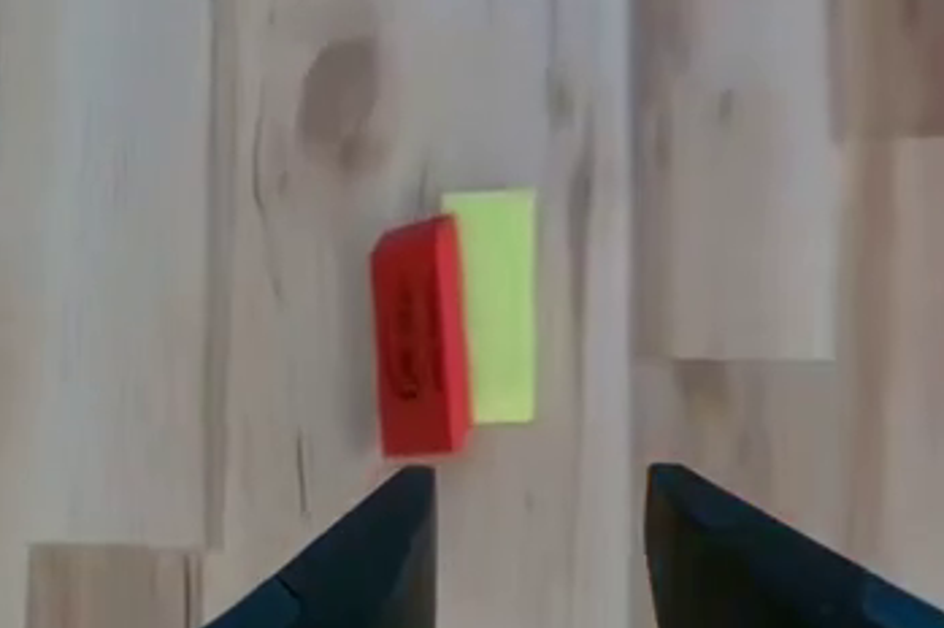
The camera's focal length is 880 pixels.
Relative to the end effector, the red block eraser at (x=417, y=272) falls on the left.
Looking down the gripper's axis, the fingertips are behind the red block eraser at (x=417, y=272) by 8.0 centimetres.
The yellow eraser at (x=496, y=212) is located 9.5 centimetres from the end effector's fingertips.
